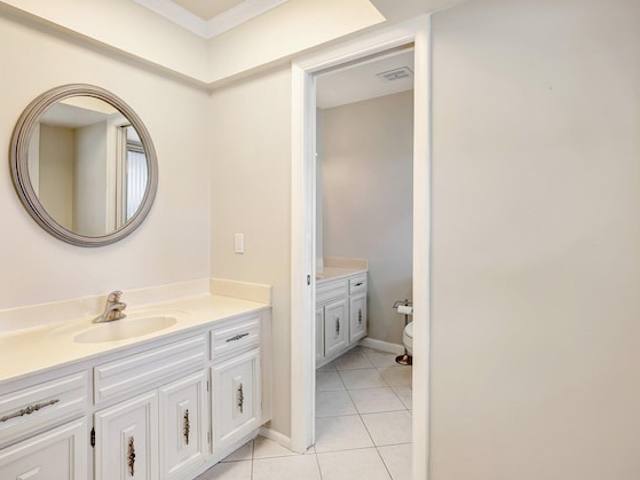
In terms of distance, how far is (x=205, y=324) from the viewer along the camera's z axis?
1.72m

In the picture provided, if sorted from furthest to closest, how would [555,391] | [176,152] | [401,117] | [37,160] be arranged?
[401,117] > [176,152] > [37,160] > [555,391]

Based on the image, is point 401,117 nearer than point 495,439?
No

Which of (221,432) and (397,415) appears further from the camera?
(397,415)

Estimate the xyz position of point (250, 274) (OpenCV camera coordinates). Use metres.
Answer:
(-0.44, 0.21, 2.19)

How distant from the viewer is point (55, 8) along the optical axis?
62.7 inches

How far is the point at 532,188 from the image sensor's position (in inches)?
52.6

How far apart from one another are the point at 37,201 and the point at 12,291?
0.42m

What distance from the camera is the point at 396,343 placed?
11.6 ft

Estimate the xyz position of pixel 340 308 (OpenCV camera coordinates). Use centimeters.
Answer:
(19, 63, 322)

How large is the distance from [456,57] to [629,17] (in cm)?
55

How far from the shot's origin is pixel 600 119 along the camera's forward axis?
1226 millimetres

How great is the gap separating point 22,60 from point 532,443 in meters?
2.68

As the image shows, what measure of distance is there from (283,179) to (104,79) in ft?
3.53

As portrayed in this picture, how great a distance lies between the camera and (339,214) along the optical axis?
3889mm

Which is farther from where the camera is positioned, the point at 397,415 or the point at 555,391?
the point at 397,415

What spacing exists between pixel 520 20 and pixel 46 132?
2118 mm

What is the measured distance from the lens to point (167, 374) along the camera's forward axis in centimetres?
157

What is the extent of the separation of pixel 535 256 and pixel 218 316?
1474mm

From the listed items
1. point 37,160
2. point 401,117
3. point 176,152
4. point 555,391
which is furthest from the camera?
point 401,117

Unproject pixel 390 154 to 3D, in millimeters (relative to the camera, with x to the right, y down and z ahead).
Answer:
(720, -873, 3566)

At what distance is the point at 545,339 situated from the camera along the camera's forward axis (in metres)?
1.32

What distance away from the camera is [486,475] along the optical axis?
1423mm
